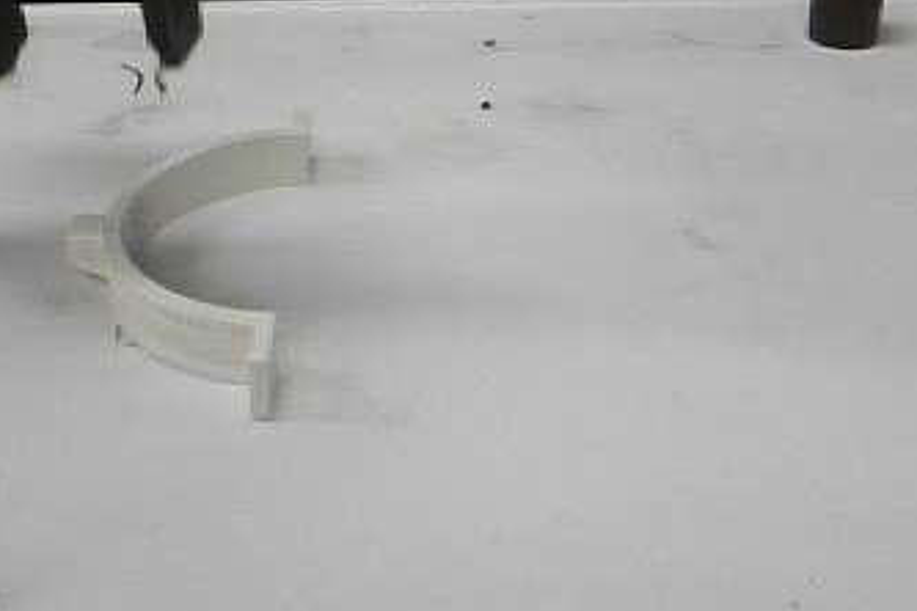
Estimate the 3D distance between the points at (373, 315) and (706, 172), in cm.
14.9
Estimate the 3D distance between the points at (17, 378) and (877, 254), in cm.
27.3
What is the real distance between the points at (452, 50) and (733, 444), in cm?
27.9
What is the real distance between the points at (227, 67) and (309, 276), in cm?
17.5
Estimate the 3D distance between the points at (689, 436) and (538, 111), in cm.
20.4
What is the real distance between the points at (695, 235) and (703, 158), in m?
0.06
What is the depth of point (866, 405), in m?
0.37
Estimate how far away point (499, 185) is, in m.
0.49
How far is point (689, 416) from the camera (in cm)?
37.0
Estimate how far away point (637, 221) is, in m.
0.46
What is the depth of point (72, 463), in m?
0.35
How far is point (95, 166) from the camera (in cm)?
50.5
